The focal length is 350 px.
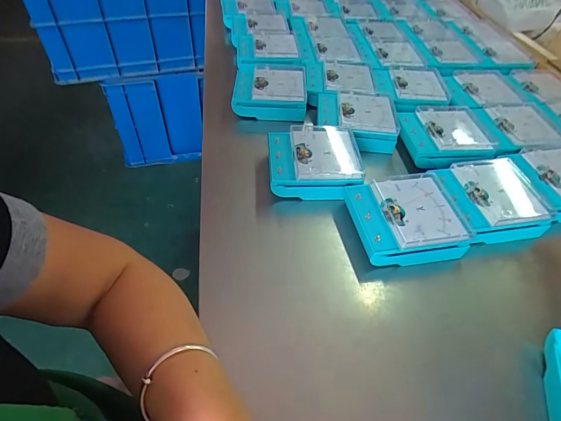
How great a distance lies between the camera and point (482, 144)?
18.49 inches

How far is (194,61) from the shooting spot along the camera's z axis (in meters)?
1.280

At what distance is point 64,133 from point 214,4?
1.105 m

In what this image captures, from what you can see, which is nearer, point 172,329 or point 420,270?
point 172,329

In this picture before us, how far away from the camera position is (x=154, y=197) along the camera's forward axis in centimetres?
149.3

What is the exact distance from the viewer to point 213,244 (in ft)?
1.528

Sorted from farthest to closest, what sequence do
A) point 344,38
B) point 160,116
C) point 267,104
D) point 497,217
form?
point 160,116, point 344,38, point 267,104, point 497,217

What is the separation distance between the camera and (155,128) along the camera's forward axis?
4.822 ft

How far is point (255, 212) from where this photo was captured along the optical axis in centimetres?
45.7

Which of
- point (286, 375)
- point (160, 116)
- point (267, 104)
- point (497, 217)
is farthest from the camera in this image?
point (160, 116)

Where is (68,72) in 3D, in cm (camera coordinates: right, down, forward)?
(-71.8, -46.5, 118.1)

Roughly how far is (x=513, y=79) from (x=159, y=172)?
1.310 m

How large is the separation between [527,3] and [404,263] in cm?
72.1

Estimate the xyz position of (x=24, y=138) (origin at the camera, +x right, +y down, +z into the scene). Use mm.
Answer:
(-1254, -350, 1711)

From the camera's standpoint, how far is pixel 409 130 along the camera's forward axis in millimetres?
499

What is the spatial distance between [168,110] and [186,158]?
0.215 metres

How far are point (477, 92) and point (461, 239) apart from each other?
1.094 ft

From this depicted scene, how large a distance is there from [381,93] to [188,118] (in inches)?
41.34

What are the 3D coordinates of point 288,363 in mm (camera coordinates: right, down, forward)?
(11, 213, 484)

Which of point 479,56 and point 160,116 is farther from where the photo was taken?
point 160,116

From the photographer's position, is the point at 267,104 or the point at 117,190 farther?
the point at 117,190

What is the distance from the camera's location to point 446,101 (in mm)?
549

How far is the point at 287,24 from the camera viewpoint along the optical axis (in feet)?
2.512
